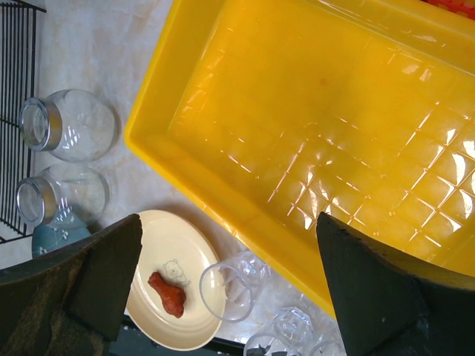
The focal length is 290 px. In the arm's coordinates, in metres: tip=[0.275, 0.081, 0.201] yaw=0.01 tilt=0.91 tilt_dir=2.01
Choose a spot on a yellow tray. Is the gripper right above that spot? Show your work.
Yellow tray: pixel (284, 111)
Spot straight below the gripper: (314, 188)
Gap right in the image ~ -0.034 m
Gap up in the image ~ 0.084 m
Image right, in the arm's axes = (cos(yaw), sin(yaw)) = (cos(0.01), sin(0.01)) = (1.000, 0.010)
Image up, in the arm's axes = (-sin(yaw), cos(yaw)) = (-0.010, 1.000)
Move = gap right * image right + gap up * image up = -0.034 * (1.000, 0.010) + 0.084 * (-0.010, 1.000) = (-0.035, 0.084) m
Target = tip + move = (0.275, 0.081) + (-0.035, 0.084) = (0.240, 0.165) m
Distance to move = sqrt((-0.035)**2 + 0.084**2) = 0.091 m
Lined up (within 0.02 m)? 0.091 >= 0.02, so no
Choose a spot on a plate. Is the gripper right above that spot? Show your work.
Plate: pixel (177, 251)
Spot straight below the gripper: (314, 188)
Gap right in the image ~ -0.188 m
Gap up in the image ~ -0.099 m
Image right, in the arm's axes = (cos(yaw), sin(yaw)) = (cos(0.01), sin(0.01)) = (1.000, 0.010)
Image up, in the arm's axes = (-sin(yaw), cos(yaw)) = (-0.010, 1.000)
Move = gap right * image right + gap up * image up = -0.188 * (1.000, 0.010) + (-0.099) * (-0.010, 1.000) = (-0.187, -0.101) m
Target = tip + move = (0.275, 0.081) + (-0.187, -0.101) = (0.088, -0.020) m
Distance to move = sqrt((-0.187)**2 + (-0.101)**2) = 0.213 m
Lined up (within 0.02 m)? 0.213 >= 0.02, so no
